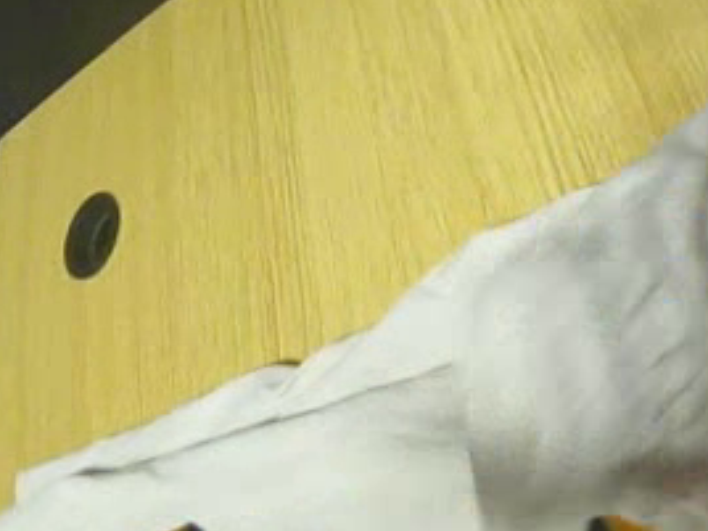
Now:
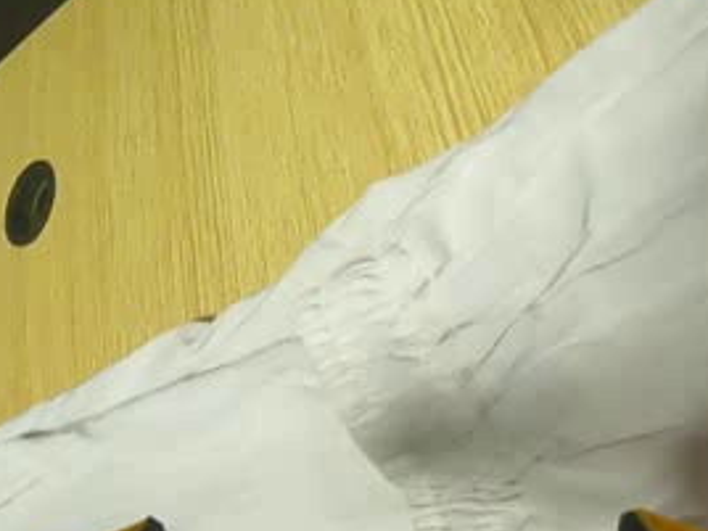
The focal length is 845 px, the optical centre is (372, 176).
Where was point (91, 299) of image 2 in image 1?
[158, 337]
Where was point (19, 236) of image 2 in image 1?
[79, 269]
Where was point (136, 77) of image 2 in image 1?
[209, 111]
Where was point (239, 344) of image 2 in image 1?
[326, 391]
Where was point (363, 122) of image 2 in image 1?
[454, 166]
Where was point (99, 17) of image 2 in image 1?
[168, 48]
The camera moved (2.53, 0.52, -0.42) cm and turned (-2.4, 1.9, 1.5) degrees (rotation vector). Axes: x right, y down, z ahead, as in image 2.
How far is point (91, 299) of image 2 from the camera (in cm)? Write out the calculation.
Match in image 1: (158, 337)
Lens distortion: too large to triangulate
Depth by eye ~ 42.7 cm
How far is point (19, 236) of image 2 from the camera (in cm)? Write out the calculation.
Match in image 1: (79, 269)
Lens distortion: too large to triangulate
Depth by eye ~ 48.8 cm
